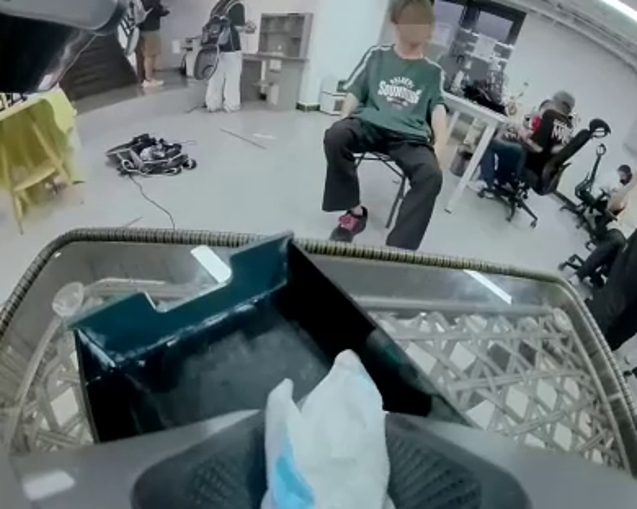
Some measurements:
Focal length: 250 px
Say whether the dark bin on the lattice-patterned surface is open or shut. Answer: Open
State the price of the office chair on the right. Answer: Can't tell from the photo.
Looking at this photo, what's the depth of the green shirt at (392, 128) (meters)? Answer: 1.15 m
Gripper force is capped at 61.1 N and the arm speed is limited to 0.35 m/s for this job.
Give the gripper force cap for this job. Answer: The gripper force is capped at 61.1 N.
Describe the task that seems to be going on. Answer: The gripper seems to be moving a crumpled white and blue item at the dark bin, perhaps to put it in.
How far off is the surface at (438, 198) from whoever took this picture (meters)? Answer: 1.93 m
